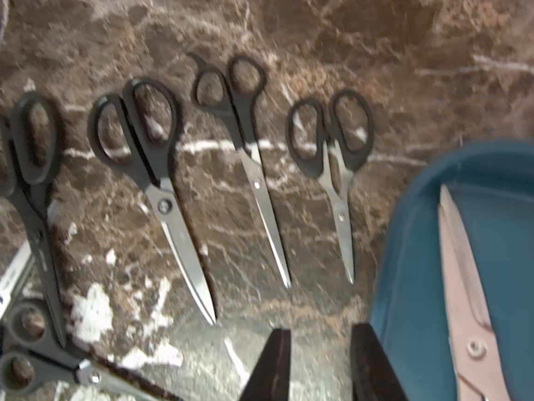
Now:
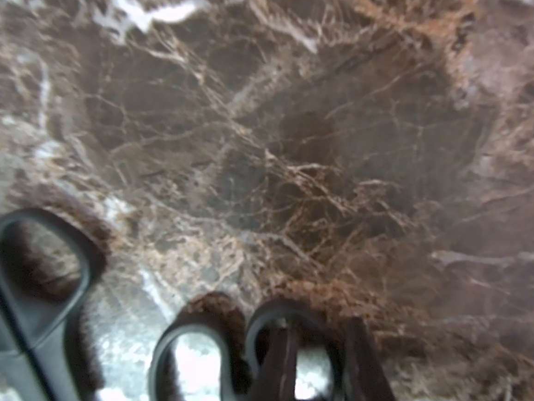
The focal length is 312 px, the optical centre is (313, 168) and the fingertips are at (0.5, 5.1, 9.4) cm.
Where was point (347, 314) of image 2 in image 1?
[374, 101]
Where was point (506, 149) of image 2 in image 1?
[448, 20]
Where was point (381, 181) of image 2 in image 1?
[388, 39]
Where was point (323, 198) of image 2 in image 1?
[362, 48]
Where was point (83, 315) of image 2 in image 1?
[256, 104]
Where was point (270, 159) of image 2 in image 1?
[338, 33]
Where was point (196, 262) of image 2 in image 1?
[305, 80]
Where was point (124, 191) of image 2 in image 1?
[276, 50]
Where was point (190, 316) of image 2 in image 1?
[303, 102]
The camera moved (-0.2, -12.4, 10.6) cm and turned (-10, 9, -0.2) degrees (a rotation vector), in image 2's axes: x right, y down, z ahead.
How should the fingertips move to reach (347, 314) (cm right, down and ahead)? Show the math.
Same point in image 1: (374, 101)
Lens distortion: small
Corrected for the turn = (374, 101) rotated by (10, -9, 0.2) degrees = (326, 43)
Parallax in y = 43 - 314 = -271 px
Pixels from centre = 43 - 168 = -125 px
Depth = (focal length * move down - pixels from centre * move ahead) / parallax = (312 * (-12.4) - (-125) * 10.6) / (-271) = (-3868.8 - (-1325)) / (-271) = -2543.8 / (-271) = 9.4 cm
Right of the camera ~ 1.0 cm
Down from the camera ~ 4.1 cm
From the fingertips = (right, down, depth) - fingertips = (1.0, 4.1, 9.4) - (0.5, 5.1, 9.4) = (0.5, -1.0, 0.0) cm
If I closed now, would that point be between the fingertips? yes
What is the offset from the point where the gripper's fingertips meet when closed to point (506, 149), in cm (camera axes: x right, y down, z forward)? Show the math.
Same point in image 1: (448, 20)
Lens distortion: small, but non-square pixels can throw off triangulation
Depth by eye ~ 9.8 cm
Right of the camera = (x - centre x) * depth / focal length = (506 - 313) * 9.8 / 312 = 6.1 cm
Down from the camera = (y - centre y) * depth / focal length = (149 - 168) * 9.8 / 312 = -0.6 cm
From the fingertips = (right, down, depth) - fingertips = (6.1, -0.6, 9.8) - (0.5, 5.1, 9.4) = (5.6, -5.7, 0.4) cm
If I closed now, would that point be between the fingertips? no
